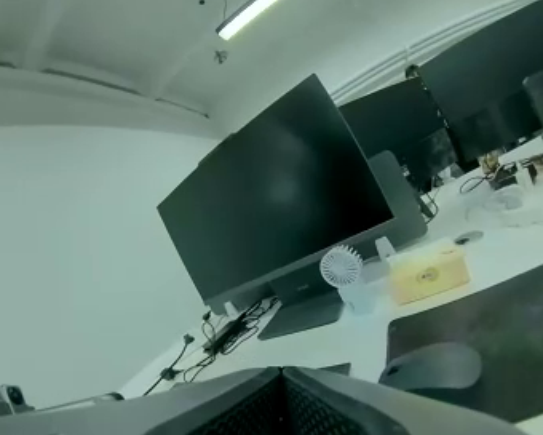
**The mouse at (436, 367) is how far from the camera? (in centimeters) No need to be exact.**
About 17 cm.

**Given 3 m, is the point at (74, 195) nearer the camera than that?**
Yes.

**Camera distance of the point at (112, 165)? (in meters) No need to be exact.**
About 1.93 m.

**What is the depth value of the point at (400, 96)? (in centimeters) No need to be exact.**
About 78 cm.

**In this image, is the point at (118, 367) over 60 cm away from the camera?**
Yes.

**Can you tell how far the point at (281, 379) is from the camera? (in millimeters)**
About 90 mm.

